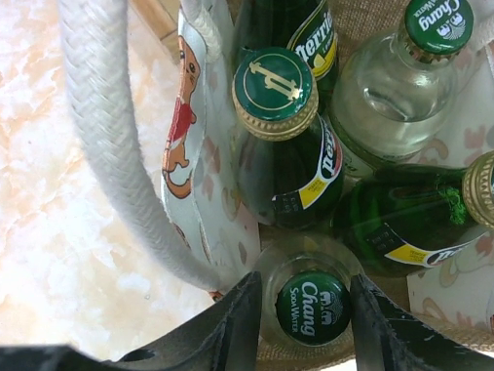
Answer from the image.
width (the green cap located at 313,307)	3 cm
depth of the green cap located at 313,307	13 cm
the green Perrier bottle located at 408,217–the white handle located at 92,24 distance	14 cm
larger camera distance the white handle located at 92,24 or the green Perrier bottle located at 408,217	the green Perrier bottle
